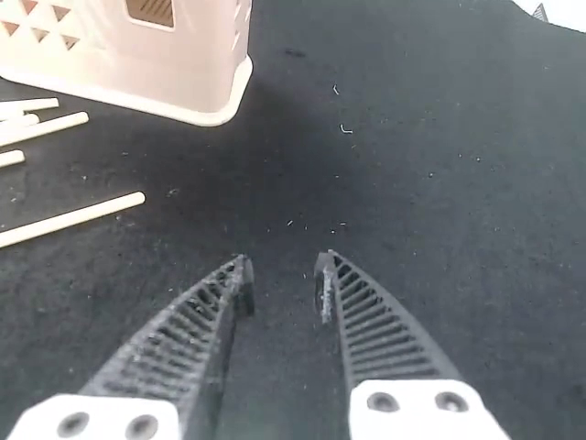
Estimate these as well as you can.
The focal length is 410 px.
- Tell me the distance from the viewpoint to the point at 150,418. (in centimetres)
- About 7.4 cm
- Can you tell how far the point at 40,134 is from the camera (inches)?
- About 8.5 in
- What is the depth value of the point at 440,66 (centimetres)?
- About 28.8 cm
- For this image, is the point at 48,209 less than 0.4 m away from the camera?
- Yes
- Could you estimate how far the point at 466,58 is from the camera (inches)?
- About 11.7 in
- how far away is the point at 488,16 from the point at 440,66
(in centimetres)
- About 8.9 cm
